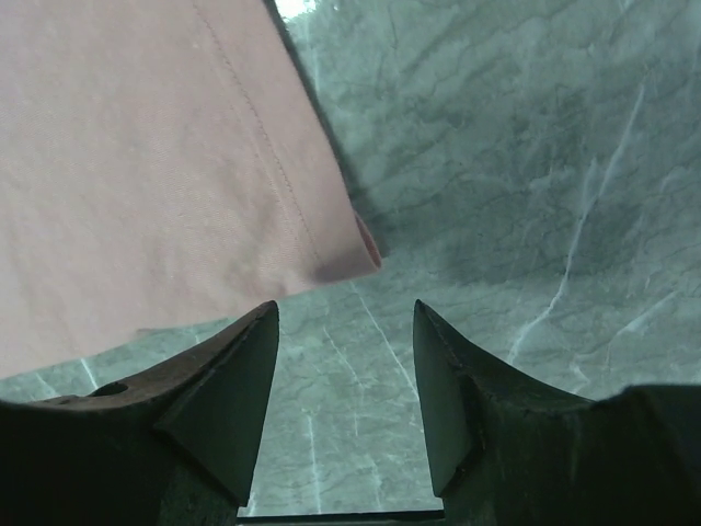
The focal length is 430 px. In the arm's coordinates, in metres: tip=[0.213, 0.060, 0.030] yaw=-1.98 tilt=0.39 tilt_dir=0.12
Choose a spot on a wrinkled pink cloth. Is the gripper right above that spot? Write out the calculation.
Wrinkled pink cloth: at (173, 194)
Going straight down, the gripper lands at: (357, 279)
Gap right in the picture ≈ -0.071 m
Gap up in the picture ≈ 0.030 m
Picture right, in the arm's axes = (cos(yaw), sin(yaw)) = (cos(-1.98), sin(-1.98)) = (-0.398, -0.917)
Picture up, in the arm's axes = (-sin(yaw), cos(yaw)) = (0.917, -0.398)
Move = gap right × picture right + gap up × picture up = -0.071 × (-0.398, -0.917) + 0.030 × (0.917, -0.398) = (0.056, 0.053) m
Target = tip + move = (0.213, 0.060) + (0.056, 0.053) = (0.269, 0.113) m
Distance to move = √(0.056² + 0.053²) = 0.077 m
Lined up (within 0.02 m)? 0.077 ≥ 0.02, so no
